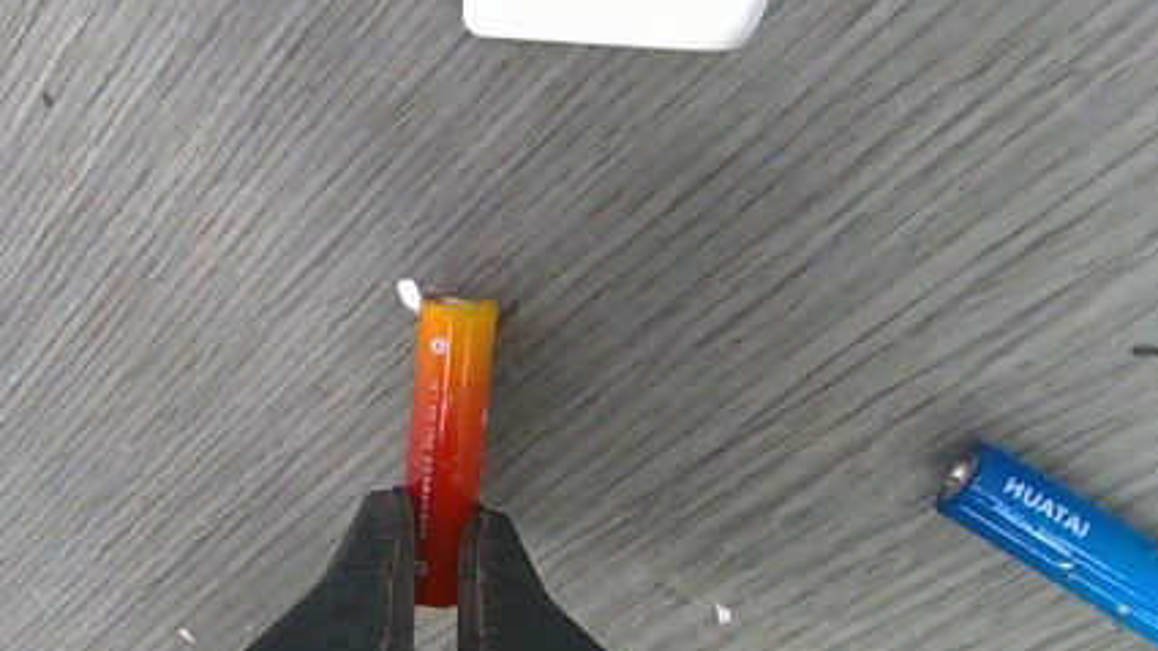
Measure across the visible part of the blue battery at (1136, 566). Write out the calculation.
True span ≈ 1.0 cm
Opposite edges: (1109, 617), (1152, 538)
Apparent span = √((1152 − 1109)² + (617 − 538)²) = 90 px
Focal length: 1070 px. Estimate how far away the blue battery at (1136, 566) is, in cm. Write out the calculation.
Distance from the camera = focal length × true span / apparent span = 1070 × 1.0 / 90 = 11.9 cm
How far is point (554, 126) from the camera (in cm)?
13.3
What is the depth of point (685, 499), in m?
0.145
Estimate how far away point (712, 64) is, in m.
0.124
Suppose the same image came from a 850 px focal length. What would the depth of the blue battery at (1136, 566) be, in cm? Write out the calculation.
Distance from the camera = focal length × true span / apparent span = 850 × 1.0 / 90 = 9.4 cm
